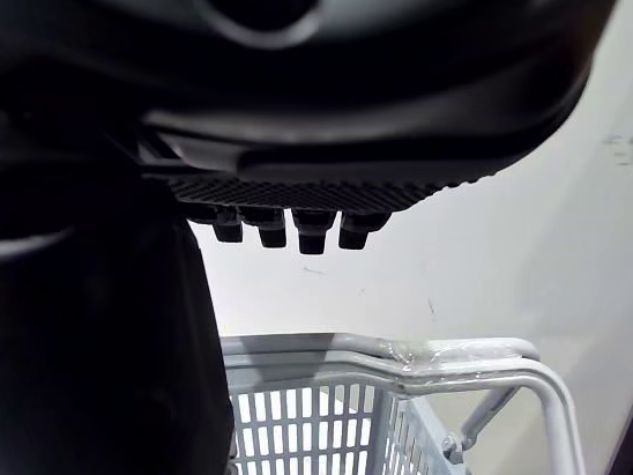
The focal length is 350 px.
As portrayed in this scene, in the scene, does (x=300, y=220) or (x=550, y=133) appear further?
(x=300, y=220)

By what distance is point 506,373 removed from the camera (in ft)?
0.566

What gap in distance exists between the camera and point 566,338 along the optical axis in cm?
59.2

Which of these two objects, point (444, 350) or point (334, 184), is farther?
point (444, 350)

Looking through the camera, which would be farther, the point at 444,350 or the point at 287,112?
the point at 444,350

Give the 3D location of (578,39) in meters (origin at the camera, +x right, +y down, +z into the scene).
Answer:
(0.036, -0.027, 0.047)

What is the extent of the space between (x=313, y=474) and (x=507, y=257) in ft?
1.449

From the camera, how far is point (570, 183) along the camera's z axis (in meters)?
0.512

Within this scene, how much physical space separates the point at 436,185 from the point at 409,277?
578 mm

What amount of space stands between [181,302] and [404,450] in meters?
0.324

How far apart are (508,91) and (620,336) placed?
2.422 feet

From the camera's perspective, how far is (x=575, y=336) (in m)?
0.587

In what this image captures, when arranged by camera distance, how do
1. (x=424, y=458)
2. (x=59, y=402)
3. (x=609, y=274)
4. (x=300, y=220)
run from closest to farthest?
(x=59, y=402) → (x=300, y=220) → (x=424, y=458) → (x=609, y=274)

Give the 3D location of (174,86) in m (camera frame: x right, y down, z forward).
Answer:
(-0.019, -0.020, 0.048)

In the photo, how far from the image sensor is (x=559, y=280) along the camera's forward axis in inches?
22.07

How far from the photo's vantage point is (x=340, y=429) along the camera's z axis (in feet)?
1.142

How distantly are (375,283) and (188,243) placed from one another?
1.955 ft

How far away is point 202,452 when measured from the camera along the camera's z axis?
0.225 ft

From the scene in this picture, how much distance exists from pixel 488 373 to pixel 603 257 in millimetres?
514

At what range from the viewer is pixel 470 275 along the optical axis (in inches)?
23.37

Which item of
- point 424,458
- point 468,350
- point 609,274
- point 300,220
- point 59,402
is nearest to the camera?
point 59,402

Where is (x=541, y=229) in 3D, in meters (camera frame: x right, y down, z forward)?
(0.355, -0.012, 0.543)

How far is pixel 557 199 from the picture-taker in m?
0.524
